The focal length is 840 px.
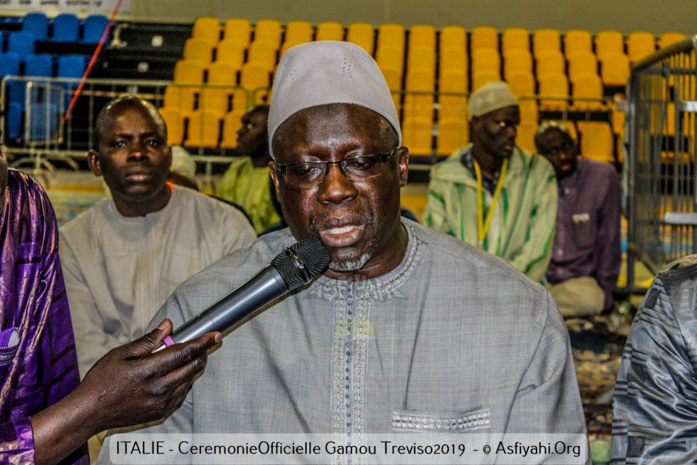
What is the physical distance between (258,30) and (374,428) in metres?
13.0

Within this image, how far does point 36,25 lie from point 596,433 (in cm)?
1332

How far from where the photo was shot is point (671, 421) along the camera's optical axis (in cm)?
172

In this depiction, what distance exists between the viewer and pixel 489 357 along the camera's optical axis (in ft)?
5.93

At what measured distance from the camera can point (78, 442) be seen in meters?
1.75

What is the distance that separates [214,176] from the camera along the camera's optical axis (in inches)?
450

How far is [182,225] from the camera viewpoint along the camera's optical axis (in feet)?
11.8

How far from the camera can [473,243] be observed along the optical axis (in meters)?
4.77

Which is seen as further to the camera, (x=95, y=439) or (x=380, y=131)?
(x=95, y=439)

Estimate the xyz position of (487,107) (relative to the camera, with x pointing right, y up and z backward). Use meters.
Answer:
(0.85, 0.76, -5.10)

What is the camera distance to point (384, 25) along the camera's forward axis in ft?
46.3

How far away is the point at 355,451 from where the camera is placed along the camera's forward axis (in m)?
1.78

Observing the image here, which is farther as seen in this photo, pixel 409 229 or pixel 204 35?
pixel 204 35

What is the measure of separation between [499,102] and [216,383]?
3602mm

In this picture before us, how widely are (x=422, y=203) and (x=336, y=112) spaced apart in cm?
847

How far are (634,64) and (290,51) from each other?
4.74 metres

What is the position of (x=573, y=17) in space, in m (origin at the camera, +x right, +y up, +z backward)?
(3.85, 3.67, -14.29)

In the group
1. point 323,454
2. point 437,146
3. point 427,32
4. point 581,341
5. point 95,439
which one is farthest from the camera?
point 427,32

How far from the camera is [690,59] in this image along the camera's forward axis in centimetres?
463

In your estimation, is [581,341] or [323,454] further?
[581,341]

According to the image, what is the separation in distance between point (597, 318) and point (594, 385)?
5.38 ft

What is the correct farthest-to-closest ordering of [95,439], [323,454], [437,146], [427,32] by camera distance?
[427,32] > [437,146] > [95,439] > [323,454]

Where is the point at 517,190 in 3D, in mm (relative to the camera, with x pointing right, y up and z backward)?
(981, 243, -4855)
